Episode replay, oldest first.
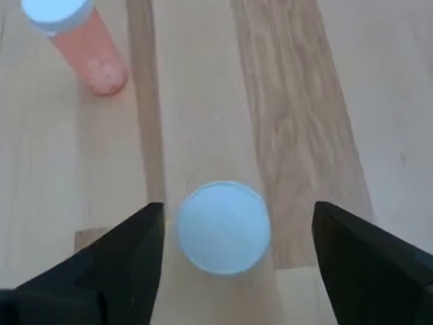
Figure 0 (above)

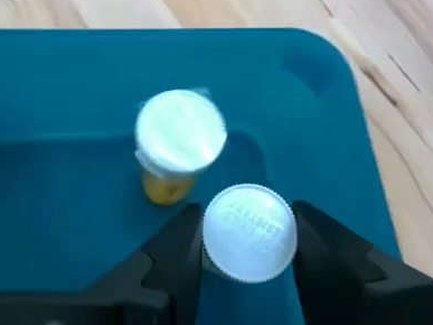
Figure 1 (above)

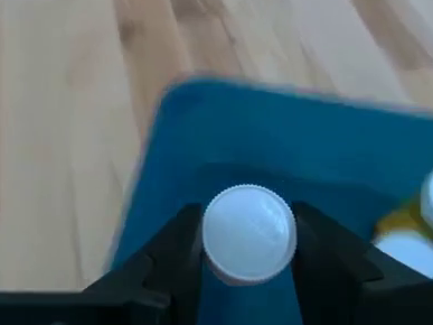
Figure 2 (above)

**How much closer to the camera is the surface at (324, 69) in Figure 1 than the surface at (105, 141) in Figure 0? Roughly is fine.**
5 cm

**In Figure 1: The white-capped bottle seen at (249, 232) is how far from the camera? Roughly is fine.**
10 cm

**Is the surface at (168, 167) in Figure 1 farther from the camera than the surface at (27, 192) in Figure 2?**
Nope

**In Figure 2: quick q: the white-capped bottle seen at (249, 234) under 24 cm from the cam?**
Yep

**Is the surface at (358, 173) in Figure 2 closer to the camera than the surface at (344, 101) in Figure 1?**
Nope

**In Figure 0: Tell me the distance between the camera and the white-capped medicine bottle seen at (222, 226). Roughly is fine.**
10 cm

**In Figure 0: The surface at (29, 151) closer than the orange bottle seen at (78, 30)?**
Nope

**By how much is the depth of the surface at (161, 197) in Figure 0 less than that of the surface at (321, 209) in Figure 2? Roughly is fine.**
5 cm

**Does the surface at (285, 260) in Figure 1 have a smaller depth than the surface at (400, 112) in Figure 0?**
Yep

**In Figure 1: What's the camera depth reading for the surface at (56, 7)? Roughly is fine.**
18 cm

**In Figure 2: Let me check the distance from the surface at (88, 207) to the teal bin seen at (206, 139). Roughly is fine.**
8 cm

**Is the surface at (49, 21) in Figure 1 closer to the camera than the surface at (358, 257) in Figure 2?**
Nope

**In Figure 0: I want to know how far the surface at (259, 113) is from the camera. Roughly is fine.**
18 cm

